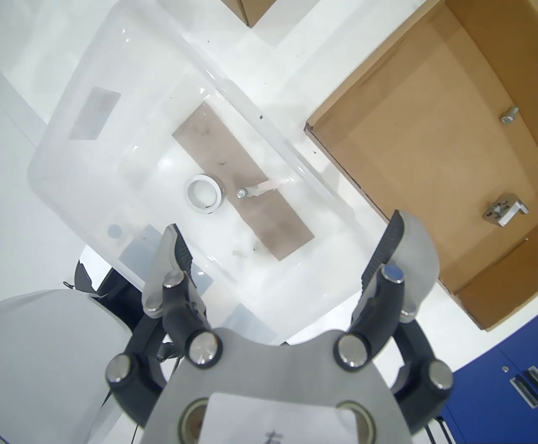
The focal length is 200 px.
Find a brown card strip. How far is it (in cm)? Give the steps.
Location: (269, 219)
Opposite edges: (188, 117), (297, 249)
Span in pixels = sqrt((297 - 188)^2 + (249 - 117)^2) = 171 px
Real span ≈ 21.9 cm
Distance = focal length * real span / span in pixels = 200 * 21.9 / 171 = 25.6 cm
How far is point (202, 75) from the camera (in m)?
0.227
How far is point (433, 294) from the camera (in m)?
0.286
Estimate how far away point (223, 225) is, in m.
0.275
